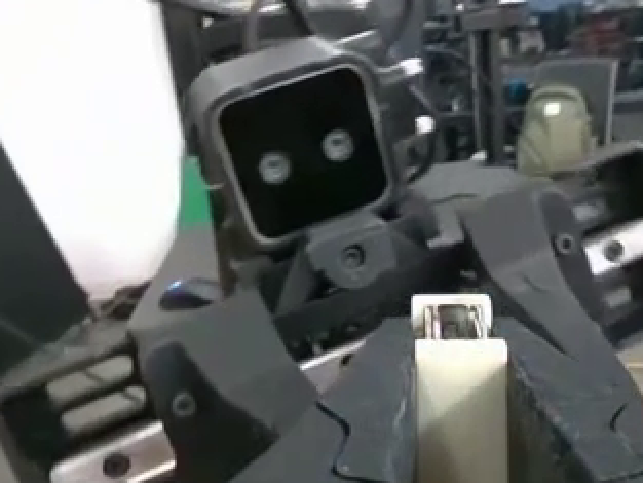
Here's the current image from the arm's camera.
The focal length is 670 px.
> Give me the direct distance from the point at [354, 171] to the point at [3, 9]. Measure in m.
3.681
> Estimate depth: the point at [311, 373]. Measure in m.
0.165
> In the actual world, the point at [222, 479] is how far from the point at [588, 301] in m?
0.101
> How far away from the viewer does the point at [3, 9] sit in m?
3.344
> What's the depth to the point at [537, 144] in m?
3.143
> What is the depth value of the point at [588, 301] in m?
0.169
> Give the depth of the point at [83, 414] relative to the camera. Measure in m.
0.167
